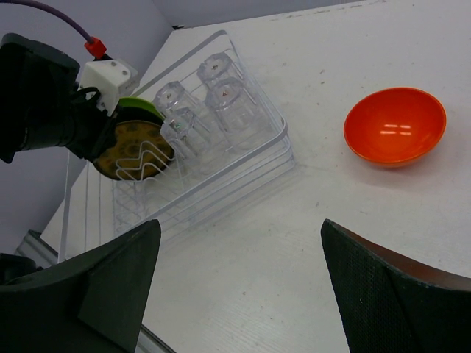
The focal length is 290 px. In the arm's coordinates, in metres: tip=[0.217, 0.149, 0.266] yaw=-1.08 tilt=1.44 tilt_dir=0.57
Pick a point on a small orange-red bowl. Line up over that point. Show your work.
Small orange-red bowl: pixel (396, 124)
Going straight down, the gripper lands at: (341, 294)
Gap right in the image ≈ 0.110 m
Gap up in the image ≈ 0.200 m
Image right, in the arm's axes = (cos(yaw), sin(yaw)) = (cos(-1.08), sin(-1.08)) = (0.471, -0.882)
Image up, in the arm's axes = (-sin(yaw), cos(yaw)) = (0.882, 0.471)
Move = gap right × image right + gap up × image up = 0.110 × (0.471, -0.882) + 0.200 × (0.882, 0.471) = (0.228, -0.003) m
New position = tip + move = (0.217, 0.149) + (0.228, -0.003) = (0.445, 0.146) m
Length of the move = √(0.228² + (-0.003)²) = 0.228 m
Already lined up (within 0.02 m)? 0.228 ≥ 0.02, so no
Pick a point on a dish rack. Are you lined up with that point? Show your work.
Dish rack: pixel (180, 198)
Going straight down, the gripper lands at: (341, 294)
Gap right in the image ≈ -0.167 m
Gap up in the image ≈ 0.116 m
Image right, in the arm's axes = (cos(yaw), sin(yaw)) = (cos(-1.08), sin(-1.08)) = (0.471, -0.882)
Image up, in the arm's axes = (-sin(yaw), cos(yaw)) = (0.882, 0.471)
Move = gap right × image right + gap up × image up = -0.167 × (0.471, -0.882) + 0.116 × (0.882, 0.471) = (0.024, 0.202) m
New position = tip + move = (0.217, 0.149) + (0.024, 0.202) = (0.241, 0.351) m
Length of the move = √(0.024² + 0.202²) = 0.203 m
Lined up (within 0.02 m)? 0.203 ≥ 0.02, so no
